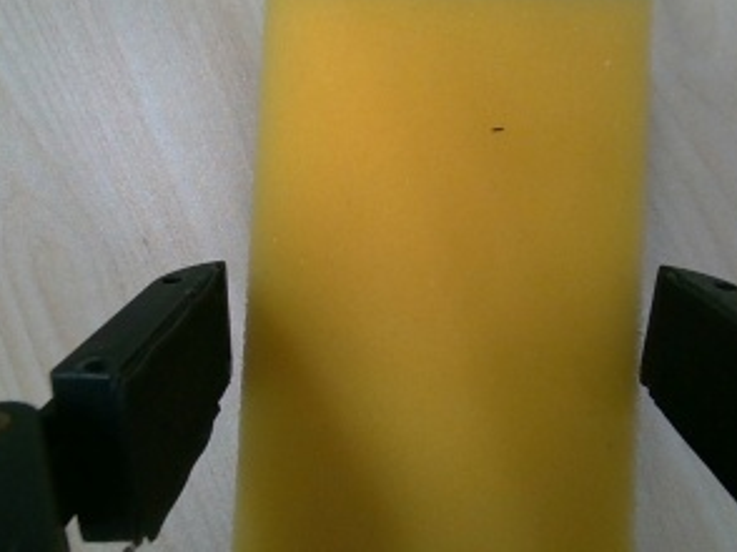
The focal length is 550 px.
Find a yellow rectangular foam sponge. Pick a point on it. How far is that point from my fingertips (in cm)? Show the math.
Where the fingertips would meet: at (425, 282), depth ~ 11.2 cm
Yellow rectangular foam sponge: at (437, 437), depth ~ 8.0 cm
Forward = object depth - fingertip depth = 8.0 - 11.2 = -3.2 cm
Right of the fingertips ~ -0.1 cm
Down from the fingertips ~ 2.1 cm
Total distance = sqrt(forward**2 + right**2 + down**2) = sqrt((-3.2)**2 + (-0.1)**2 + 2.1**2) = 3.8 cm
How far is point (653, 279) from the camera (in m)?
0.129
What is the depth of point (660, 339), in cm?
8.8
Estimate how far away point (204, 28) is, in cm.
13.2
